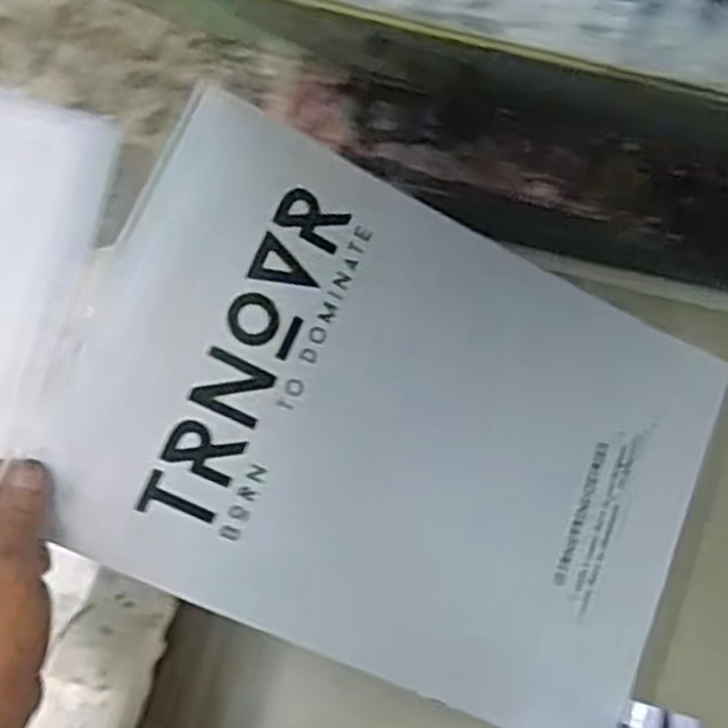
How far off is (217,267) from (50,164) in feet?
0.666

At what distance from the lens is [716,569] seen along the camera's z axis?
0.547 metres

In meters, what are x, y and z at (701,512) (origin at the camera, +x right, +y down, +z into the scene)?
(0.218, 0.096, 0.563)

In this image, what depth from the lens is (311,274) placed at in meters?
0.482

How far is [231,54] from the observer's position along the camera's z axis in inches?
25.02

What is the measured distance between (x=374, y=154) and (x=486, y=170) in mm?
74

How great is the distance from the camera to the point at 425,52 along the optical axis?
1.934 feet

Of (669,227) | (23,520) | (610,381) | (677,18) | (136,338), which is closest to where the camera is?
(677,18)

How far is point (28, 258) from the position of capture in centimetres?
57.5

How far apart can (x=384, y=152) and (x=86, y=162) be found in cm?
19.7

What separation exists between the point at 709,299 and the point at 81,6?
1.577 ft

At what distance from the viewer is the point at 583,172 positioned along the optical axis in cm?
58.8

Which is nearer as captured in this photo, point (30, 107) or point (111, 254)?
point (111, 254)

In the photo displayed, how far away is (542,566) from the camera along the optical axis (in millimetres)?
477

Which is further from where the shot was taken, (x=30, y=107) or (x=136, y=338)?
(x=30, y=107)

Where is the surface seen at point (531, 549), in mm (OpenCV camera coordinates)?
(92, 101, 478)

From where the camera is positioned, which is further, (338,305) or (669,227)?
(669,227)

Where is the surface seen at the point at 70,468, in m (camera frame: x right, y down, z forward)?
(-0.142, 0.051, 0.428)

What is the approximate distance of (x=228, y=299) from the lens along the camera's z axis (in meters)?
0.465

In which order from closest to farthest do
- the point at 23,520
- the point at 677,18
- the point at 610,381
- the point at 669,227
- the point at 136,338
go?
the point at 677,18 < the point at 23,520 < the point at 136,338 < the point at 610,381 < the point at 669,227

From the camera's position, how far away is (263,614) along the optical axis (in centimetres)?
44.1

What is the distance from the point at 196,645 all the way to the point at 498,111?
0.388 m

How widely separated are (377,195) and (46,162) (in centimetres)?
24.2
